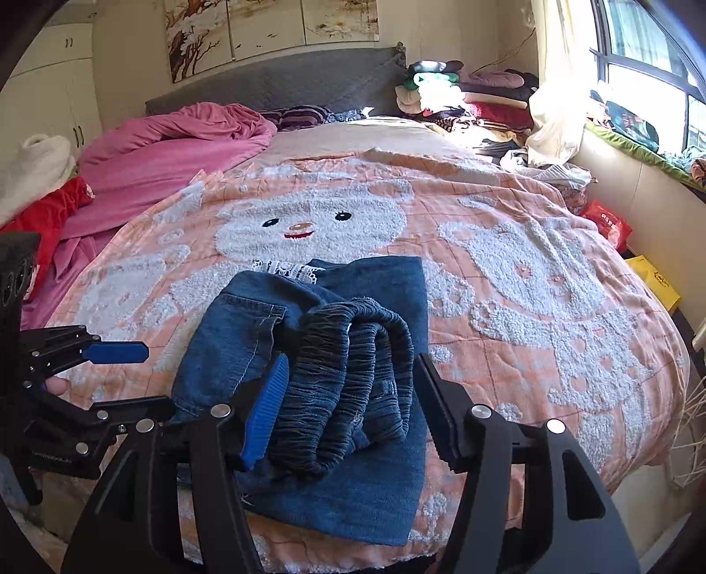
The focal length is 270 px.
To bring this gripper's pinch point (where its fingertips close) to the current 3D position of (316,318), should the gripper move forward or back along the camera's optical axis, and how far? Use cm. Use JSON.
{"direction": "forward", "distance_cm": 3.5}

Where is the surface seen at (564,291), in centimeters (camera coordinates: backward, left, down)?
(-24.2, -24.8, 0.1)

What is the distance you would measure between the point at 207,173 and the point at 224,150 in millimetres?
141

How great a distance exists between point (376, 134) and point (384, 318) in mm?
1092

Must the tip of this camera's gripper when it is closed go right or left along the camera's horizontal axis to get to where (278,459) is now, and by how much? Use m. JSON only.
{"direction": "left", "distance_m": 0.040}

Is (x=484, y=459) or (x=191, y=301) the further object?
(x=191, y=301)

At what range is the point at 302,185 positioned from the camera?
529mm

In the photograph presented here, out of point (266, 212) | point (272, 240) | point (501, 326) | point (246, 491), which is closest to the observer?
point (246, 491)

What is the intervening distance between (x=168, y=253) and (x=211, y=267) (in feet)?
0.436

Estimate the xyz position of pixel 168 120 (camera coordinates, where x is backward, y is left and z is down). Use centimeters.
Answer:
(-59.0, 58.3, -54.5)

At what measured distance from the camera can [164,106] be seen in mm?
1491

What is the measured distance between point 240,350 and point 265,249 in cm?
19.6

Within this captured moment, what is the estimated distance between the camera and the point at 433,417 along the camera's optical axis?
84mm

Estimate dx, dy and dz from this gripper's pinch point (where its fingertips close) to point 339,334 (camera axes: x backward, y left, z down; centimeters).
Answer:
(-2.3, 0.7, -1.2)

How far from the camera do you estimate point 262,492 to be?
0.124 meters

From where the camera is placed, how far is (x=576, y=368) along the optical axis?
0.172m

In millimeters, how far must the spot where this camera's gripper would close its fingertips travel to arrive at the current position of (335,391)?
24

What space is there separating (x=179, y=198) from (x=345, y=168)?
17.98 inches

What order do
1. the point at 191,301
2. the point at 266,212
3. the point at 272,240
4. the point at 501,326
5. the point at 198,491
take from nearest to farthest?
the point at 198,491 < the point at 501,326 < the point at 191,301 < the point at 272,240 < the point at 266,212

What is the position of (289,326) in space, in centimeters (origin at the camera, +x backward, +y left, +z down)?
(-17.9, 4.1, 2.4)

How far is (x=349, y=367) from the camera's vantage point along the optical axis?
150 mm

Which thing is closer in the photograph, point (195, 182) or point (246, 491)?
point (246, 491)

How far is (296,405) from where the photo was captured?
0.441 feet

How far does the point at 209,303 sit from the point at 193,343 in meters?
0.110

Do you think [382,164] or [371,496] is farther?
[382,164]

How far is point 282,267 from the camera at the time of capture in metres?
0.247

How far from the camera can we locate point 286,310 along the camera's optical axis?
0.189 m
